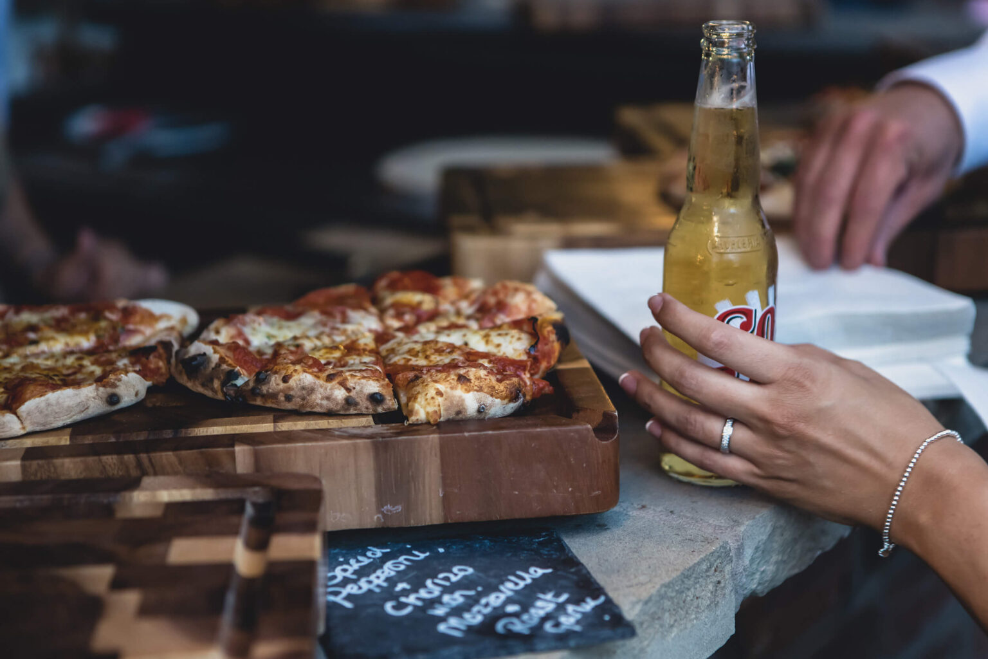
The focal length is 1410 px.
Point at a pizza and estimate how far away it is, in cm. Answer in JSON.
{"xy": [386, 351], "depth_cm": 73.7}
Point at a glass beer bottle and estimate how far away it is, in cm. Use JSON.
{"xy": [722, 210], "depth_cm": 70.8}
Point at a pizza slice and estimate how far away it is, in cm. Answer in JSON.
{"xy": [293, 356], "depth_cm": 71.4}
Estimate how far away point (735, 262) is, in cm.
70.3
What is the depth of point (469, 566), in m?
0.66
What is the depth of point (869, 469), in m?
0.69
